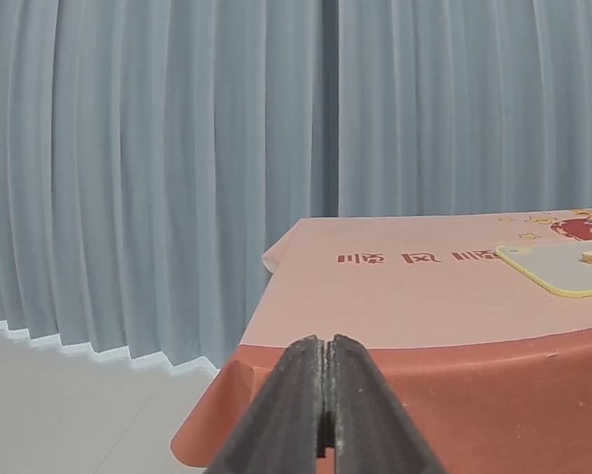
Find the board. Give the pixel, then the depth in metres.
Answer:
(570, 268), 0.396 metres

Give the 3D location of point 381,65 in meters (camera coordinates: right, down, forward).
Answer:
(0.312, -0.613, 1.195)

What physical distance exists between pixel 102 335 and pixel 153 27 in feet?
4.451

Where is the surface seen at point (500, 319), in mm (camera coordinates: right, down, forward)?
(184, 82, 308)

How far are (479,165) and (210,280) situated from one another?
1.120 m

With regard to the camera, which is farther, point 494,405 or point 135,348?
point 135,348

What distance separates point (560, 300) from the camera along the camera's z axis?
1.071 ft

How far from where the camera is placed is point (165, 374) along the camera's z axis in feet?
4.927

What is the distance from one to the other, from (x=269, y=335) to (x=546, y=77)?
56.59 inches

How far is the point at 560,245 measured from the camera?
496 mm

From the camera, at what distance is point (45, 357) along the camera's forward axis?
1.512m

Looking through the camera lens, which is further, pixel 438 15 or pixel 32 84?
pixel 32 84

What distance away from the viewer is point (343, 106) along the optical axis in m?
1.201

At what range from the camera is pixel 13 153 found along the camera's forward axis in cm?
139.9

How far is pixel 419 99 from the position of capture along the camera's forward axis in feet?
4.004

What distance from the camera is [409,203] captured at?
1306 millimetres

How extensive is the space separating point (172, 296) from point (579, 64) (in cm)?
190.3

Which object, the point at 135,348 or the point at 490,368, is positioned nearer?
the point at 490,368
